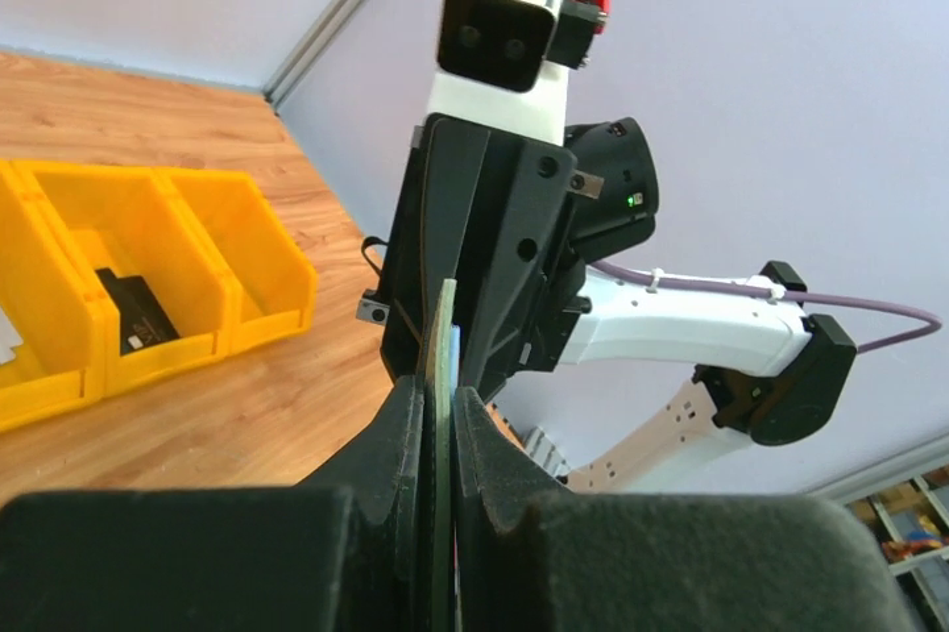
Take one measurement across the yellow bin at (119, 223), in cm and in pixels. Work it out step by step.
Real size ≈ 18.4 cm
Opposite edges: (101, 166), (183, 370)
Apparent size = √((183 − 101)² + (370 − 166)²) = 220 px
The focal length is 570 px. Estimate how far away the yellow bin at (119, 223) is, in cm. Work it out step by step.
Distance from the camera = focal length × real size / apparent size = 570 × 18.4 / 220 = 47.7 cm
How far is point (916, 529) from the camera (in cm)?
457.9
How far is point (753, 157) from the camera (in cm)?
74.2
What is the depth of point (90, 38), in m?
0.645
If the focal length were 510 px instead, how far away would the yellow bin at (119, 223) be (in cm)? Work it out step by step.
Distance from the camera = focal length × real size / apparent size = 510 × 18.4 / 220 = 42.7 cm
